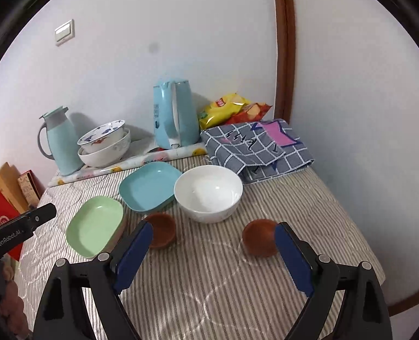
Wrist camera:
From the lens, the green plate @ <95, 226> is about 11.2 inches away.
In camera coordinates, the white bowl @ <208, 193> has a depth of 13.0 inches.
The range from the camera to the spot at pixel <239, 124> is 17.4 inches.
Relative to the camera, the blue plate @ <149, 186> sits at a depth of 14.8 inches.
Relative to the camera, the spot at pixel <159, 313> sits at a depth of 6.7 inches.
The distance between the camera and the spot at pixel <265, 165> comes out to 15.0 inches.
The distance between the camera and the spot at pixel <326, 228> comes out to 10.2 inches.
